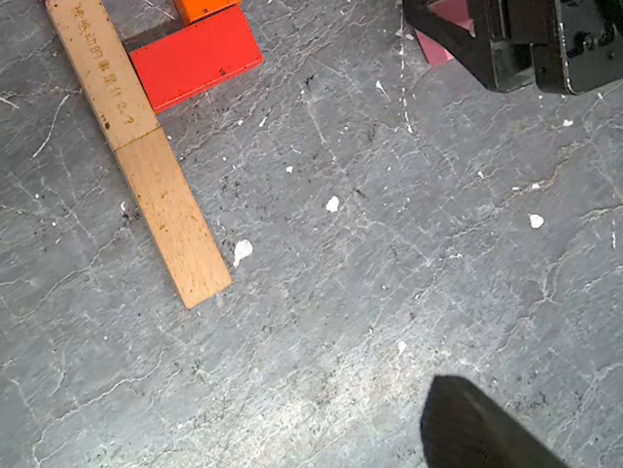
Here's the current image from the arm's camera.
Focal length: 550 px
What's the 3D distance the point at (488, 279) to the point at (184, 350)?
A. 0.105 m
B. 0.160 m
B
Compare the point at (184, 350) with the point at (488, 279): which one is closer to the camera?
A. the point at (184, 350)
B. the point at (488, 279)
A
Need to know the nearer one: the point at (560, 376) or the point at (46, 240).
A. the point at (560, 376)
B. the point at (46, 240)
B
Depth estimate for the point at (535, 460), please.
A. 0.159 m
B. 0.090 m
B
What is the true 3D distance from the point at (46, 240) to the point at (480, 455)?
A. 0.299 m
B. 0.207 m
B
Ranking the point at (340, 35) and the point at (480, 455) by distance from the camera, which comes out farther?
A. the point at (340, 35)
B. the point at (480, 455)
A
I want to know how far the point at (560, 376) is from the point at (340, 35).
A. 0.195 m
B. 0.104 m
A
